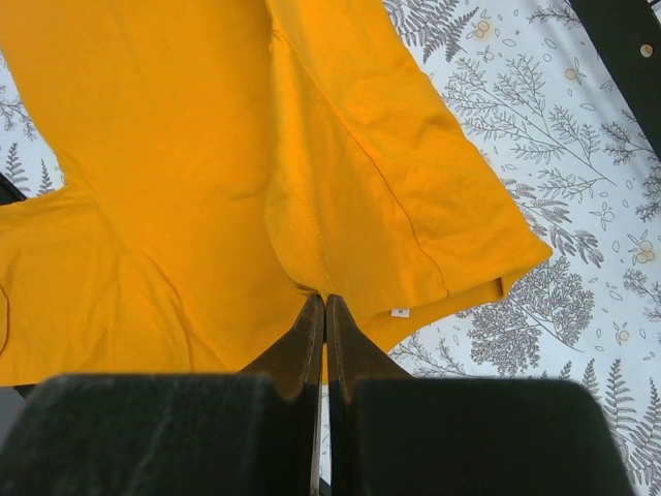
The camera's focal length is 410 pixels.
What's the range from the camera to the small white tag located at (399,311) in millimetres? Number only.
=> 315
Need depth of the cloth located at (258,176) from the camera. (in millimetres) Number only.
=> 331
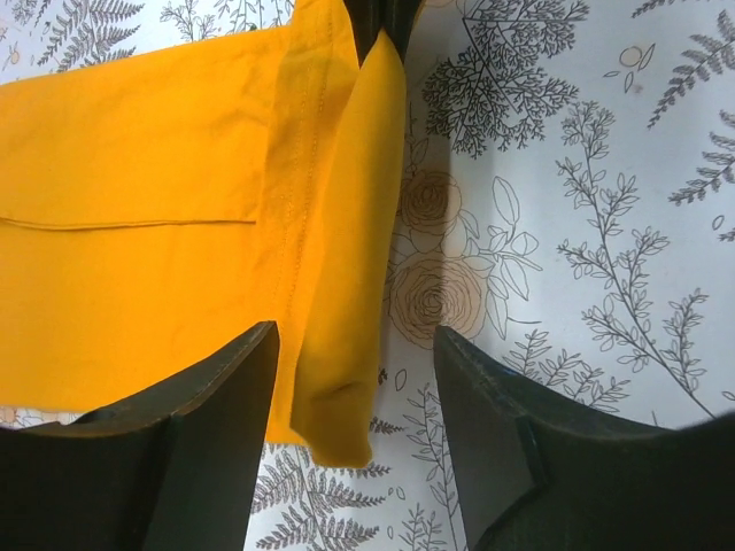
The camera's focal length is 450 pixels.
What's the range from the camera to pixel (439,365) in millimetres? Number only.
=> 137
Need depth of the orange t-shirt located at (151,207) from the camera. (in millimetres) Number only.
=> 237
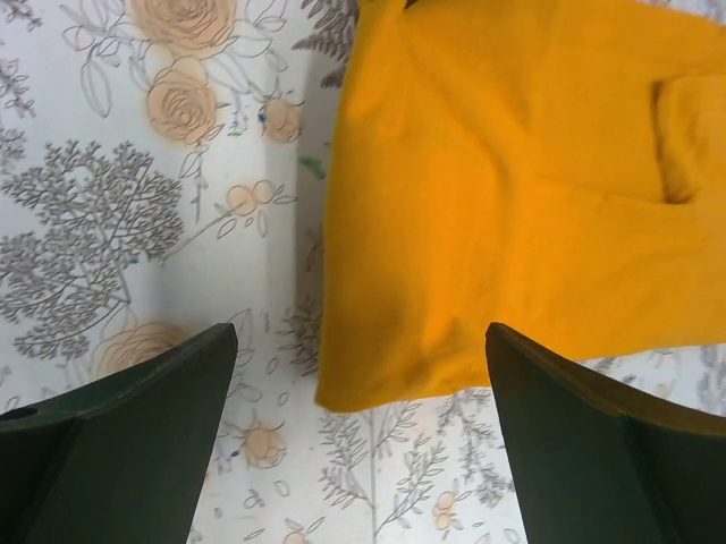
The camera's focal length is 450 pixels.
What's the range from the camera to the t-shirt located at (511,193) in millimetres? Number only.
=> 221
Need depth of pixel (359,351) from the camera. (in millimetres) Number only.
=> 176
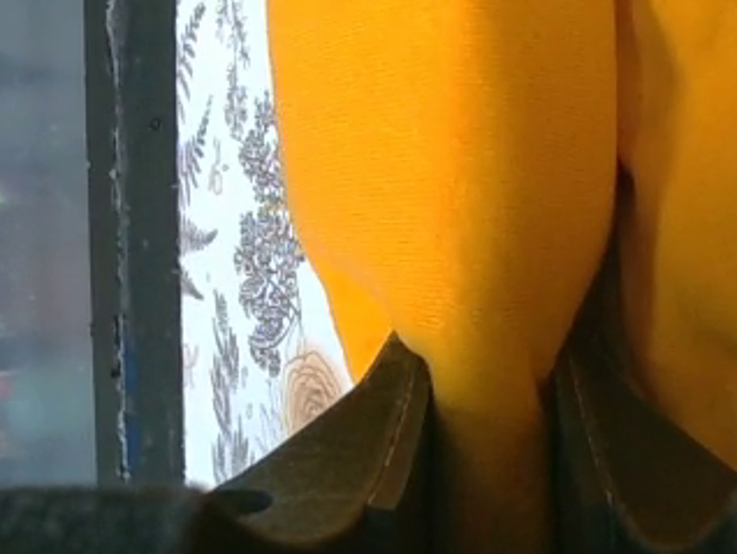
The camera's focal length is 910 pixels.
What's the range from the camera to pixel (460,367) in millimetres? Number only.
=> 108
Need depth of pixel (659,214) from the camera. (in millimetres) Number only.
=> 117
